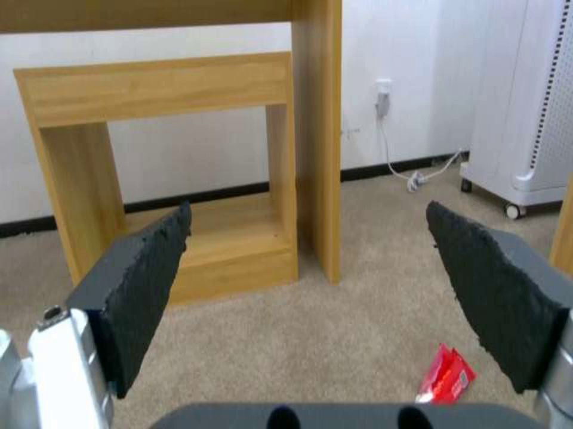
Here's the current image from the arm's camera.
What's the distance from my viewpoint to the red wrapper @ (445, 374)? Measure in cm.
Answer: 56.2 centimeters.
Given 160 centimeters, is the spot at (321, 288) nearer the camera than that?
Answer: yes
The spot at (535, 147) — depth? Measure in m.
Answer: I'd say 1.019 meters.
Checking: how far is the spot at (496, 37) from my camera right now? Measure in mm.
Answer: That's 1096 millimeters.
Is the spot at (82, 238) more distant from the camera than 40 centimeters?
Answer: yes
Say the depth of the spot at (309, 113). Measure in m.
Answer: 0.879 meters from the camera.
